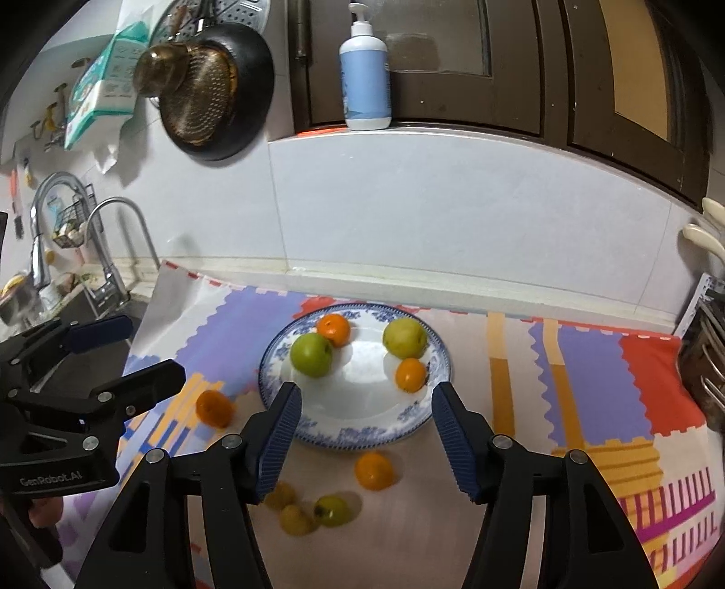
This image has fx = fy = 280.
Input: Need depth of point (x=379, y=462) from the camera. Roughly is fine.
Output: 20 cm
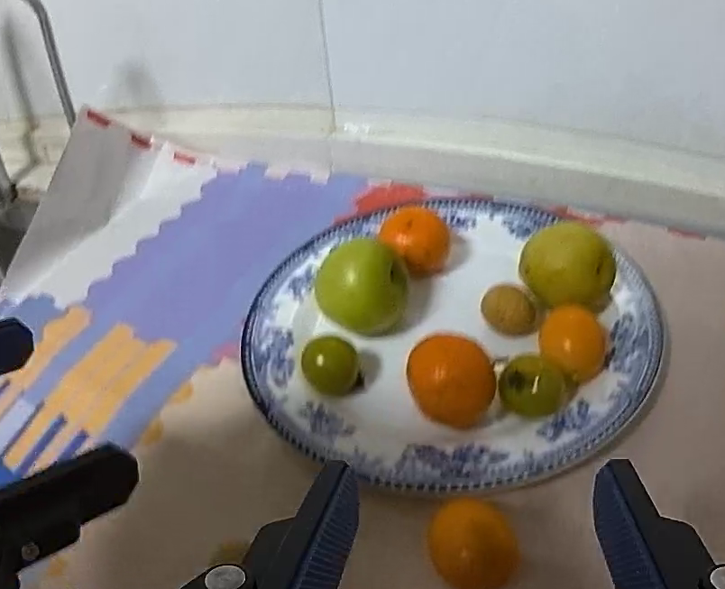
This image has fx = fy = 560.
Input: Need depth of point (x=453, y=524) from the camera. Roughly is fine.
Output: 17 cm
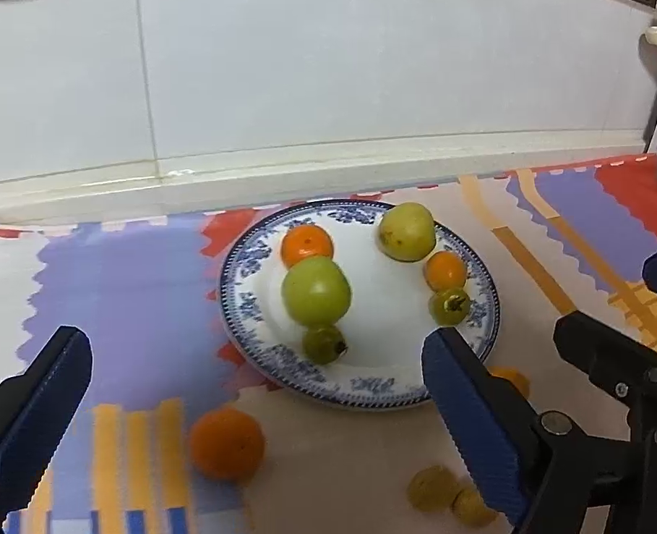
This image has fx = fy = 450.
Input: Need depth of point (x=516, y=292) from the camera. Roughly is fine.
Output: 36 cm
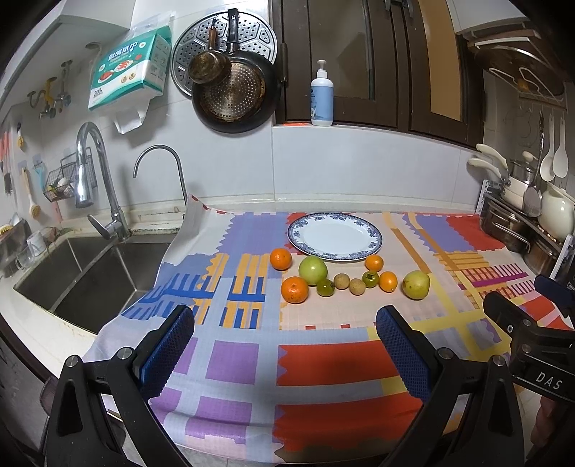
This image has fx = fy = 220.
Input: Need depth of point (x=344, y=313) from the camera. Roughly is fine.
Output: 31 cm
